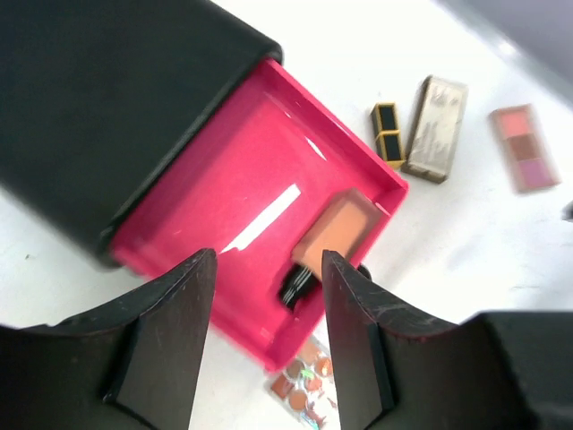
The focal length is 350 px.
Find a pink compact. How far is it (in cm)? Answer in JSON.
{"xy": [525, 148], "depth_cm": 42.8}
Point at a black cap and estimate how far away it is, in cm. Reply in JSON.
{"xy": [297, 285], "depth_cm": 26.0}
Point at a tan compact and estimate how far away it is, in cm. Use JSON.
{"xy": [436, 117], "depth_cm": 42.0}
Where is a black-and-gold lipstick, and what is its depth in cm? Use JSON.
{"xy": [387, 134], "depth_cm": 40.0}
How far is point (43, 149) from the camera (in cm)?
21.0
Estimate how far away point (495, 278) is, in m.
0.390
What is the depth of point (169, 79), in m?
0.224
